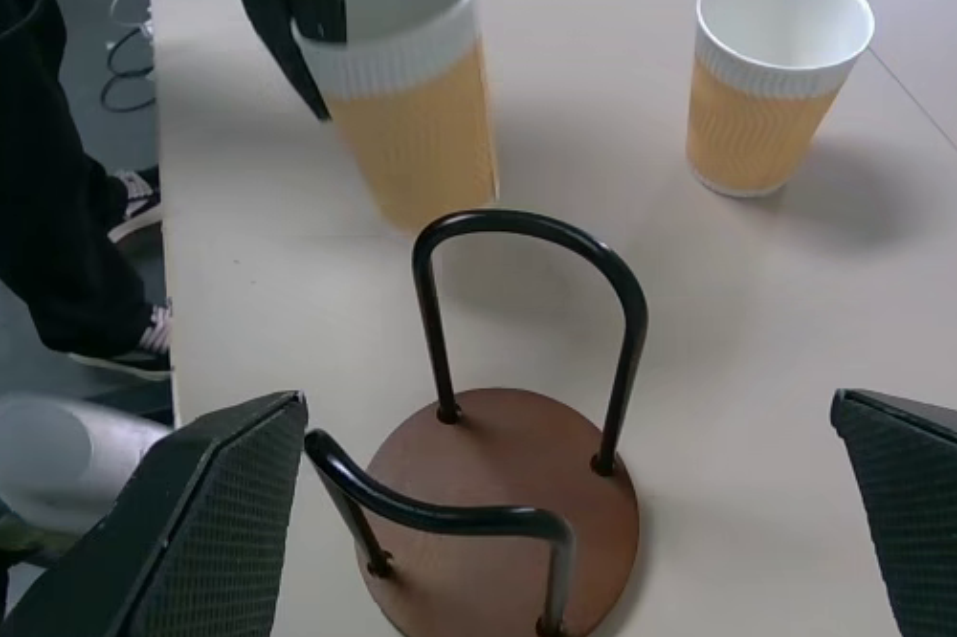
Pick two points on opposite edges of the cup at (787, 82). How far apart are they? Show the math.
True span ≈ 6.0 cm
Endpoints: (693, 75), (840, 86)
Span in pixels = √((840 − 693)² + (86 − 75)²) = 147 px
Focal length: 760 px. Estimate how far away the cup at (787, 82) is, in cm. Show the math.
Depth = focal length × true span ÷ span in pixels = 760 × 6.0 ÷ 147 = 31.0 cm
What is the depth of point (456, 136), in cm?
29.6
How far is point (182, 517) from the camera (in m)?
0.07
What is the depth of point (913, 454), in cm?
8.4
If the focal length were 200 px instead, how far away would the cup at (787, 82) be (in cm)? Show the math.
Depth = focal length × true span ÷ span in pixels = 200 × 6.0 ÷ 147 = 8.2 cm
